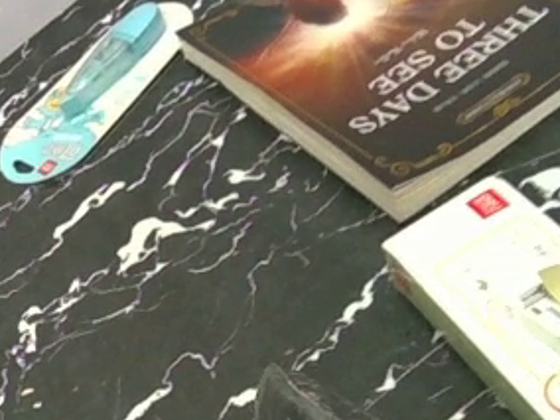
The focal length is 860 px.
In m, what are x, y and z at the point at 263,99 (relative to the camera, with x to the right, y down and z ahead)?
(-0.012, -0.060, 0.490)

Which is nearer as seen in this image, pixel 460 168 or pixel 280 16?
pixel 460 168

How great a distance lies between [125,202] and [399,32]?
174 mm

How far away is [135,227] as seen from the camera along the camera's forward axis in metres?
0.480

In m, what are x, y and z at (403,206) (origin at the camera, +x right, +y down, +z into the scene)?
(0.054, -0.001, 0.421)

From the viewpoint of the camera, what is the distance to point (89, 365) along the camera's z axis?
1.396ft

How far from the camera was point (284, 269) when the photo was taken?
0.430m

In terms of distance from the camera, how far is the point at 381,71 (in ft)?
1.578

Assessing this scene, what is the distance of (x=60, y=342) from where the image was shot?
1.447ft

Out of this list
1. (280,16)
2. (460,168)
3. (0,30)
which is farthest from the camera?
(0,30)

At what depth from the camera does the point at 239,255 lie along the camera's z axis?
443mm

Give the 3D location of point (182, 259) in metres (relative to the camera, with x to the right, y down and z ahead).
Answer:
(-0.052, 0.026, 0.454)

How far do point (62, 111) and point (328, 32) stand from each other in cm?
18.1

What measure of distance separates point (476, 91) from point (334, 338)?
0.143 metres

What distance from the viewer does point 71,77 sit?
57.5cm

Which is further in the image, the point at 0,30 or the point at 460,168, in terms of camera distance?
the point at 0,30

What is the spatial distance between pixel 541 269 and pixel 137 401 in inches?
7.20

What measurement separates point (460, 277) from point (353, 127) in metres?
0.121

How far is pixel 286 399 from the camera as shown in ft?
0.424

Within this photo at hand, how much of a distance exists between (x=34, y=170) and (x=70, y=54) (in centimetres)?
11.7

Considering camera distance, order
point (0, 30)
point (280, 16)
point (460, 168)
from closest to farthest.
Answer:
point (460, 168) < point (280, 16) < point (0, 30)

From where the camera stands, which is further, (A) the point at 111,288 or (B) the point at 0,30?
(B) the point at 0,30

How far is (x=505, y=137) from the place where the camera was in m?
0.433
